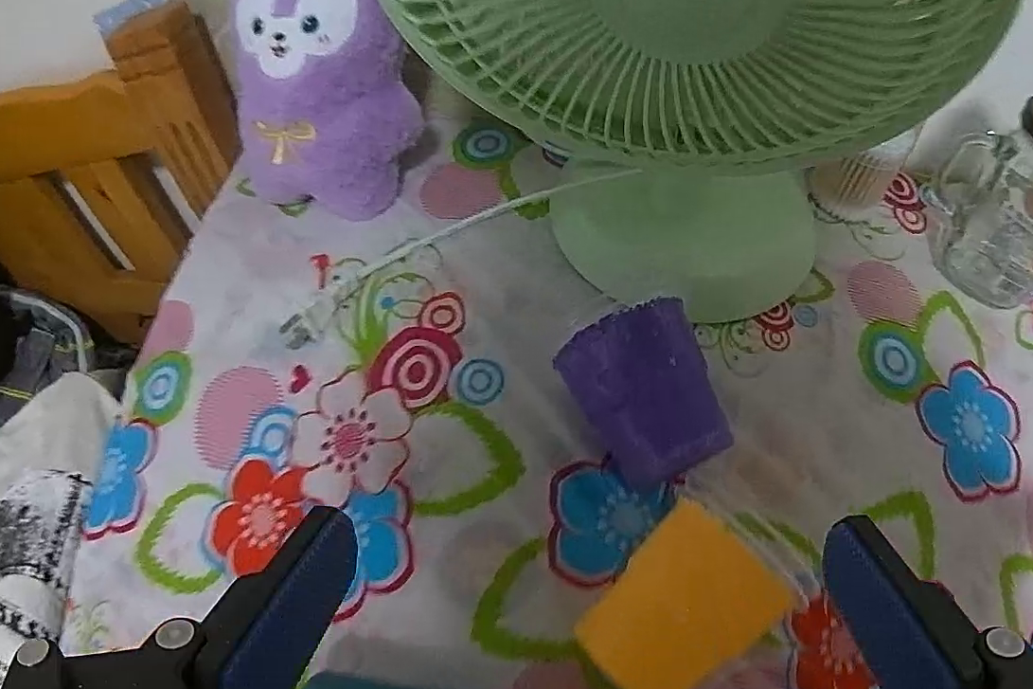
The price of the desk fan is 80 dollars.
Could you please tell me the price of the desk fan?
80 dollars
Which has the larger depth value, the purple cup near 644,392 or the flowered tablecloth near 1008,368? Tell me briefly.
The flowered tablecloth, it's more distant.
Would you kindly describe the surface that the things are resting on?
They are resting on a table covered with a colorful floral cloth.
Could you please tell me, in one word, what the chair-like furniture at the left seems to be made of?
Wood
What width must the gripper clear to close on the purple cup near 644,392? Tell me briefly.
Approximately 6.1 cm.
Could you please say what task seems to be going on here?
The gripper seems to be reaching toward the purple and orange items, perhaps to pick one up.
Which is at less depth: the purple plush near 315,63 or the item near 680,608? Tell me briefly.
I'd say the item near 680,608.
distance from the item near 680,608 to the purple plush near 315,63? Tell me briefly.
Just about 33.6 cm.
